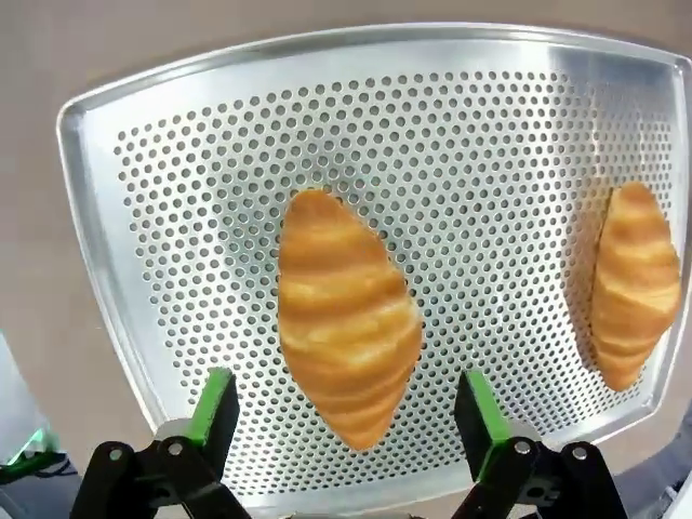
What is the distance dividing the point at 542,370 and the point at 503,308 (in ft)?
0.21

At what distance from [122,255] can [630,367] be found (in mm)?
319

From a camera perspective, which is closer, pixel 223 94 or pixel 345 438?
pixel 223 94

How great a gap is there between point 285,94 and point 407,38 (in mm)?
66

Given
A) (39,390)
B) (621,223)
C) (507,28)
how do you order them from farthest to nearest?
(39,390) → (621,223) → (507,28)

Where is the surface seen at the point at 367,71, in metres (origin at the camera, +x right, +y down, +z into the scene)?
(0.010, -0.094, 0.173)

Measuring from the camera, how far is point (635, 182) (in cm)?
18.5

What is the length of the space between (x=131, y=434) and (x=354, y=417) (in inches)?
6.54

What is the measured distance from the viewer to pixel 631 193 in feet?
0.60

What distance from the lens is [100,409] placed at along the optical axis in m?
0.22

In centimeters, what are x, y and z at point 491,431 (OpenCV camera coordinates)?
(3.9, 4.4, 9.4)

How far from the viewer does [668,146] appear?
198 mm

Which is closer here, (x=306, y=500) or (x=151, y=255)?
(x=151, y=255)

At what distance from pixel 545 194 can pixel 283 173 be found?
0.473 feet

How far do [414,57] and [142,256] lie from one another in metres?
0.17

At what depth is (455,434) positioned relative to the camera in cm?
24.8

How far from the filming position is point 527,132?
7.39 inches

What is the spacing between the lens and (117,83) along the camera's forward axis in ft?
0.50

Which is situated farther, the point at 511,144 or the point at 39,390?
the point at 39,390

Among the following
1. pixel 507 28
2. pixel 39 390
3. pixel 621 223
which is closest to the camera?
pixel 507 28

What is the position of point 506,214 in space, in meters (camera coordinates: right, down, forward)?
(0.088, -0.029, 0.202)

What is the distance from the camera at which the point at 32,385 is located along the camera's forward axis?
0.694ft

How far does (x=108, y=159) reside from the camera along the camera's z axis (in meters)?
0.17
